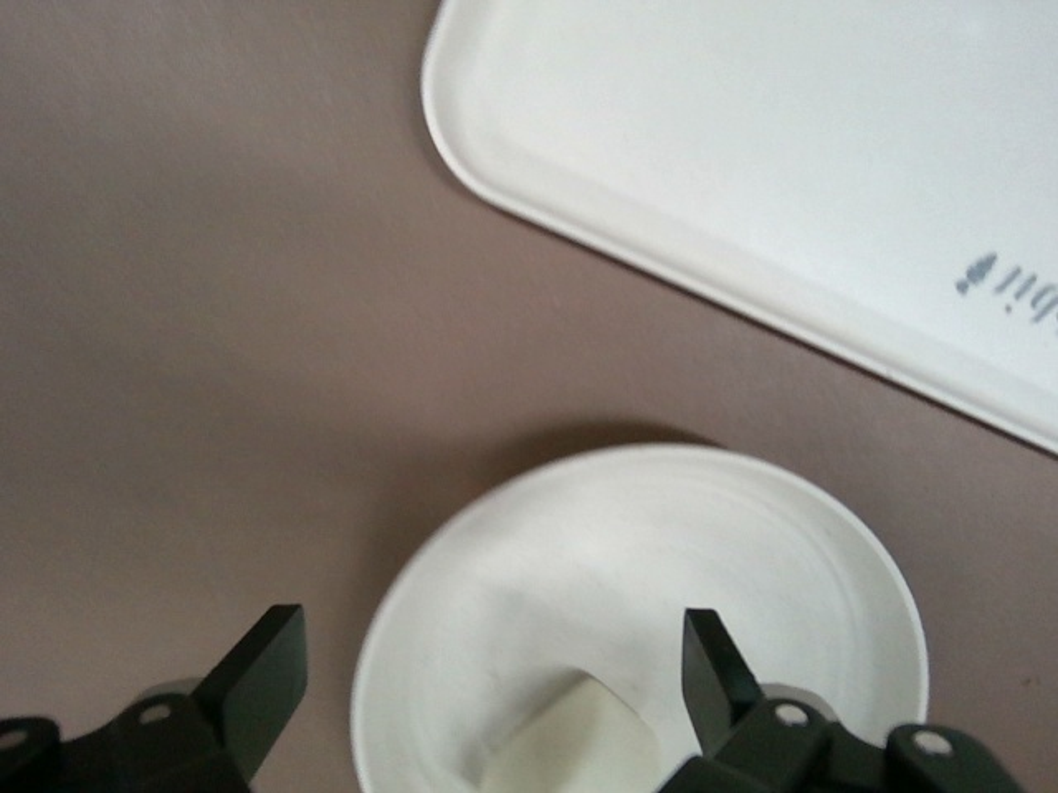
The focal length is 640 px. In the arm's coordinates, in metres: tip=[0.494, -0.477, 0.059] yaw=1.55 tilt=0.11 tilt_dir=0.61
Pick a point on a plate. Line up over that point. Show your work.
Plate: pixel (564, 579)
Spot straight below the gripper: (493, 556)
Offset right in the picture: about 0.025 m
Offset up in the picture: about -0.011 m
Picture right, in the arm's axes = (cos(yaw), sin(yaw)) = (cos(1.55), sin(1.55)) = (0.021, 1.000)
Picture up, in the arm's axes = (-sin(yaw), cos(yaw)) = (-1.000, 0.021)
Move = offset right * picture right + offset up * picture up = 0.025 * (0.021, 1.000) + (-0.011) * (-1.000, 0.021) = (0.012, 0.025) m
Goal = tip + move = (0.494, -0.477) + (0.012, 0.025) = (0.506, -0.452) m
Length of the move = sqrt(0.012^2 + 0.025^2) = 0.028 m
Lined up before moving (within 0.02 m)? 0.028 >= 0.02, so no
